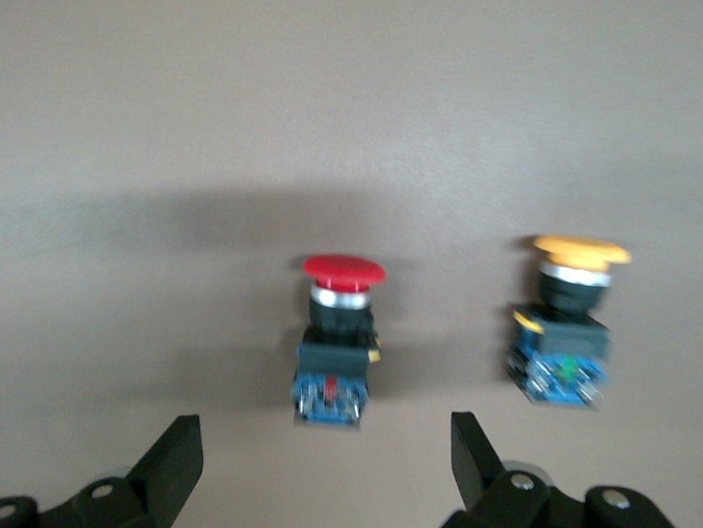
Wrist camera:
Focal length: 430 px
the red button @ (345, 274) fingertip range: 62 mm
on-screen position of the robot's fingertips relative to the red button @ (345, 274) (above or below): below
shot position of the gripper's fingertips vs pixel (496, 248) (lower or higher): lower
